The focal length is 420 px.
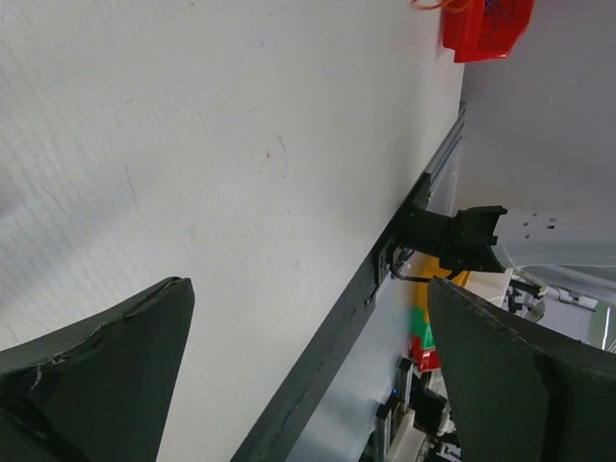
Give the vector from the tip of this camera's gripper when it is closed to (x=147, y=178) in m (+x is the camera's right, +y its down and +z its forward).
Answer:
(-0.078, -0.046, 0.055)

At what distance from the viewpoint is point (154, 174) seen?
20.6 centimetres

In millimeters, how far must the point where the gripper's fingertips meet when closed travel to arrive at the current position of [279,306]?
217

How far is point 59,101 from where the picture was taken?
15.8cm

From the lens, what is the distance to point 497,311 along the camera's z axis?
0.346ft

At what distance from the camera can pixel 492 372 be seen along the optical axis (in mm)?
94

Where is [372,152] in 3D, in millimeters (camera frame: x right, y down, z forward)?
(69, -83, 442)

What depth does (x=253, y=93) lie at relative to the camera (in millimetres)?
253

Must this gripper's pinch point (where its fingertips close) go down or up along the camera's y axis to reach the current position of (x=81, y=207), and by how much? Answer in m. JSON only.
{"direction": "up", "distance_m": 0.030}

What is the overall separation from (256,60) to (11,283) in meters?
0.17

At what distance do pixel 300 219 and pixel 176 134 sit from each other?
0.15 m

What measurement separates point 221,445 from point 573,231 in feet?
1.41

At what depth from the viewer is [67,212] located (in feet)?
0.57

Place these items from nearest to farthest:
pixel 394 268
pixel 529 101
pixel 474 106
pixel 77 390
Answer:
1. pixel 77 390
2. pixel 394 268
3. pixel 529 101
4. pixel 474 106

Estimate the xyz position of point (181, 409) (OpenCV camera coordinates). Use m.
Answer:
(-0.085, 0.121, 0.281)

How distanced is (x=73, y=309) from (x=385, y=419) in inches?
33.16

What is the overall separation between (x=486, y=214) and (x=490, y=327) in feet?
1.60

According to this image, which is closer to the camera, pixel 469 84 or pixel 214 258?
pixel 214 258

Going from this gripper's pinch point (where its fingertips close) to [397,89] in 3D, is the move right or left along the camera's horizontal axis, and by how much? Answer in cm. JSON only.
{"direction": "right", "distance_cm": 9.6}

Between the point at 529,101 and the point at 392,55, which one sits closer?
the point at 392,55

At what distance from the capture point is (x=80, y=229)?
0.18m

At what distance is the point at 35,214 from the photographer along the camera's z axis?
0.533 feet

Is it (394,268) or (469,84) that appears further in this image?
(469,84)

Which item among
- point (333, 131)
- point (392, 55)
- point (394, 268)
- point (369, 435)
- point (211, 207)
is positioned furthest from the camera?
point (369, 435)

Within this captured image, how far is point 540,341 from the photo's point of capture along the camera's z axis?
0.278 ft

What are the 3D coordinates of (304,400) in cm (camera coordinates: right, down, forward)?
(-0.4, 19.7, 48.2)

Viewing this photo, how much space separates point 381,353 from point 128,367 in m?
0.71
